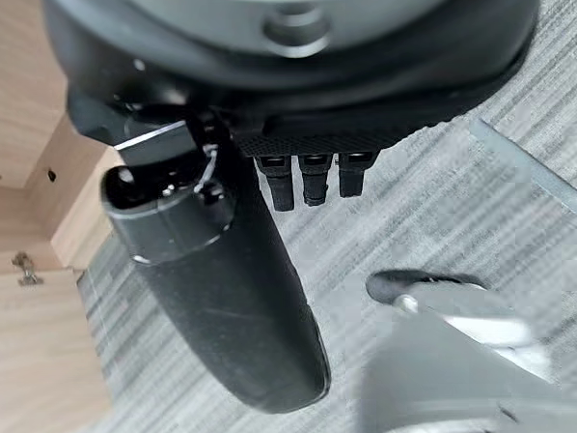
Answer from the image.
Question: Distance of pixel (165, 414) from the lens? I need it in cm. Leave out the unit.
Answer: 77.5

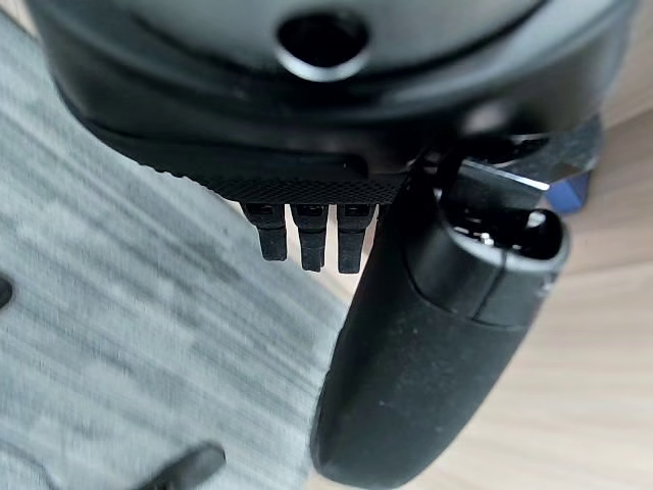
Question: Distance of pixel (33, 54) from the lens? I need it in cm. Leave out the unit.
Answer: 52.2

